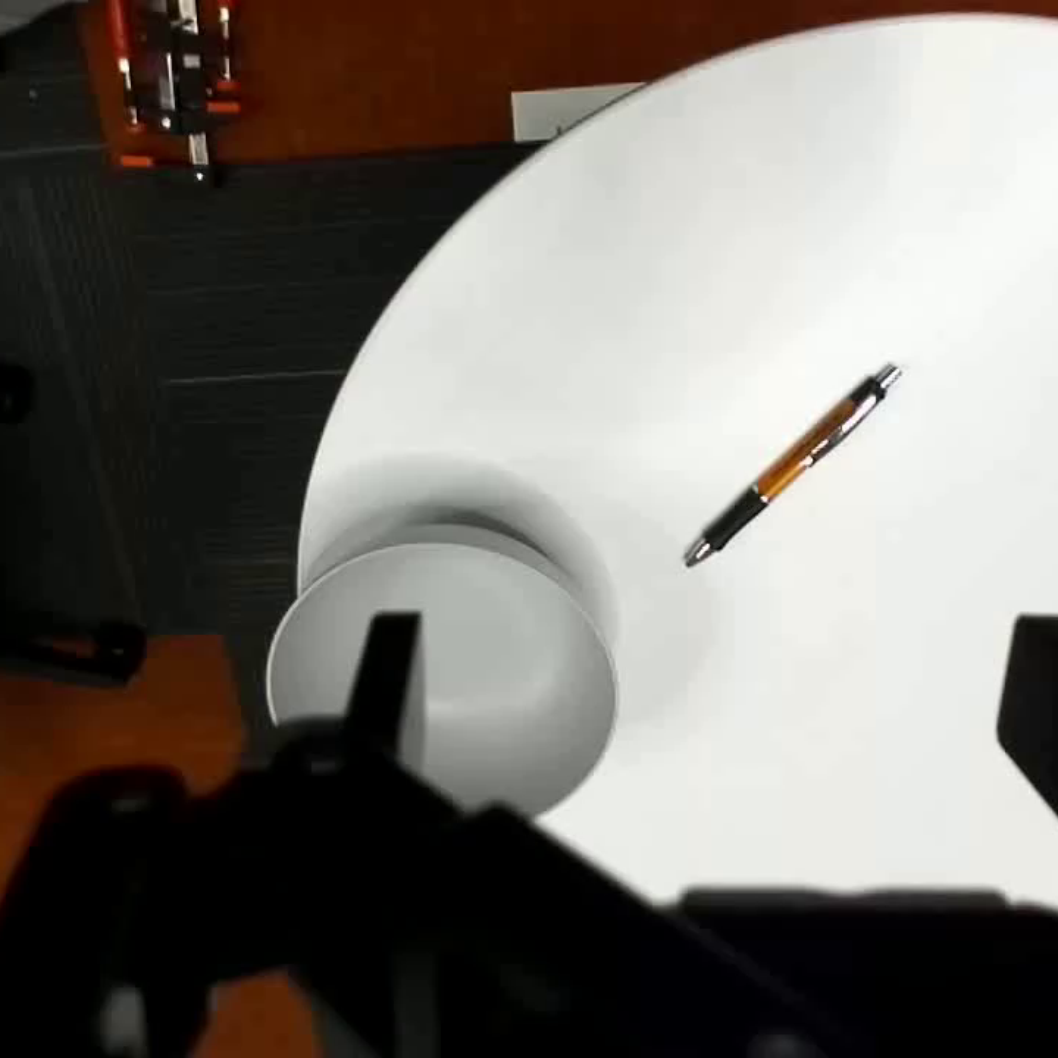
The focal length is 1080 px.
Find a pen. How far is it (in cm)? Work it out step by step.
Pixel: (848, 413)
Edge pixels: (685, 562), (899, 367)
Size in the image = √((899 - 685)² + (562 - 367)²) = 290 px
True size ≈ 14.0 cm
Depth = focal length · true size / size in the image = 1080 · 14.0 / 290 = 52.1 cm
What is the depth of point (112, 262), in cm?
122.7
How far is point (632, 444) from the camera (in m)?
0.531
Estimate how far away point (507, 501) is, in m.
0.549
